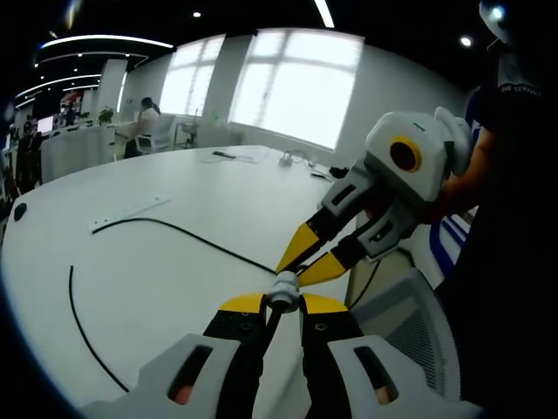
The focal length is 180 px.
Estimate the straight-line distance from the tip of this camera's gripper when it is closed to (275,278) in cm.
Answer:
27.2

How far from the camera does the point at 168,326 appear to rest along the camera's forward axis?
204 mm

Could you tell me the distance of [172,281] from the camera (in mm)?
282

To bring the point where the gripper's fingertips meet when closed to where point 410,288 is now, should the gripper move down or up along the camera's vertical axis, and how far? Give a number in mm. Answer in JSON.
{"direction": "down", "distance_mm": 70}

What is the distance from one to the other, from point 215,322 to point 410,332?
0.924 ft

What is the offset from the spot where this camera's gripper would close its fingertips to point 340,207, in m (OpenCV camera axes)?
(0.048, -0.062, 0.040)

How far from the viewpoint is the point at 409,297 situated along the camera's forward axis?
0.750 ft

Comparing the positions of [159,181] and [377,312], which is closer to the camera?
[377,312]

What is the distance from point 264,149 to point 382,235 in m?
1.863

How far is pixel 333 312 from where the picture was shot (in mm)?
83

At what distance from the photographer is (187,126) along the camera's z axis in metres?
2.704

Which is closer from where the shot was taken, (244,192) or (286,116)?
(244,192)

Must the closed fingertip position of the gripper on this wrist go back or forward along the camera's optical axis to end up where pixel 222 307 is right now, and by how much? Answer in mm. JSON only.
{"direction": "back", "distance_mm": 30}

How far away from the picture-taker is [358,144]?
2.036 m

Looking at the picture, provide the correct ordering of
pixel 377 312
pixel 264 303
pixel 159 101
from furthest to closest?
pixel 159 101 → pixel 377 312 → pixel 264 303

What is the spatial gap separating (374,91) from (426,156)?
94.69 inches

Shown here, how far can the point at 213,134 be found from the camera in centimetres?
174.5

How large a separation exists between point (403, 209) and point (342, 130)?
2286 mm

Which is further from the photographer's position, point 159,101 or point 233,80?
point 159,101

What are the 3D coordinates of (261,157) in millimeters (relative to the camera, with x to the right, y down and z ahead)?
(-163, -438, 1453)

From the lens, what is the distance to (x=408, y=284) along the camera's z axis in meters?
0.241

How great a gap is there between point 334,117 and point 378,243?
7.824ft

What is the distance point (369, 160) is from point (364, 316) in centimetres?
29.1

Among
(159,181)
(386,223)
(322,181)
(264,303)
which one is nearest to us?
(264,303)

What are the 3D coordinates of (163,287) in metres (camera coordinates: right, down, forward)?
(-0.214, 0.137, 0.262)

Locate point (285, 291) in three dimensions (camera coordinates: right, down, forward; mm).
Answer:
(2, 52, 113)

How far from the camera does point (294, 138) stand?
2399 millimetres
